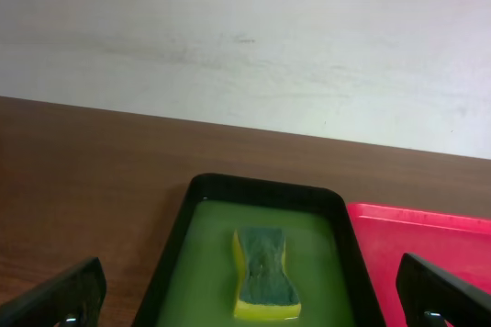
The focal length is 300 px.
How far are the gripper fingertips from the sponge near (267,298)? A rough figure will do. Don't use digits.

seven inches

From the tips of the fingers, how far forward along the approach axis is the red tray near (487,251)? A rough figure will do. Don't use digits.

nine inches

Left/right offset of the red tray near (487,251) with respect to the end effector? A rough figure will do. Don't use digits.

right twelve inches

